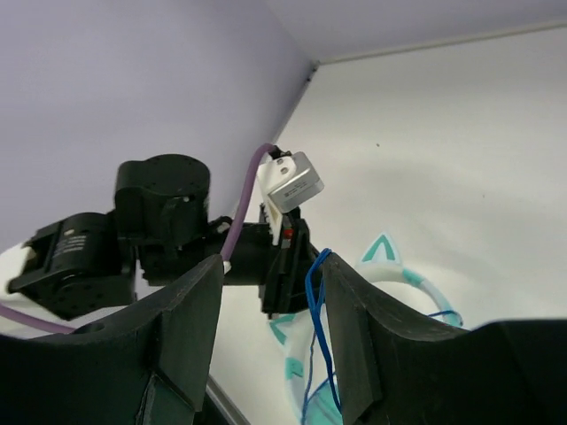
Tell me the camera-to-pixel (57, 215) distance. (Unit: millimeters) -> Approximately 637 millimetres
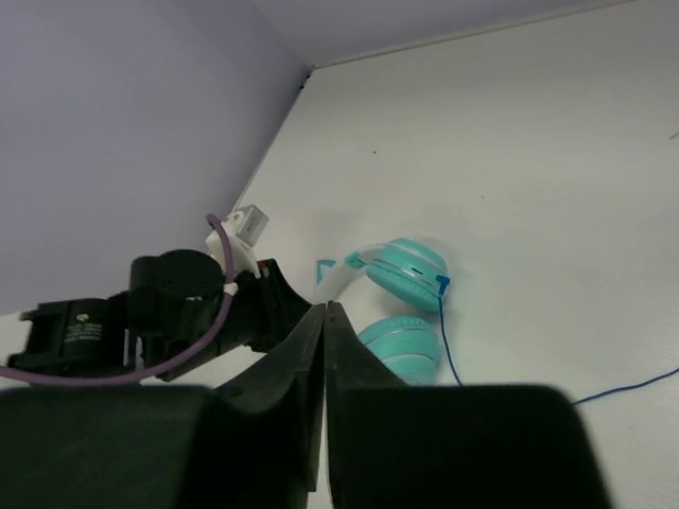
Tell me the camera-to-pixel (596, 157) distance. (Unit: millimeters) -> Approximately 412 millimetres
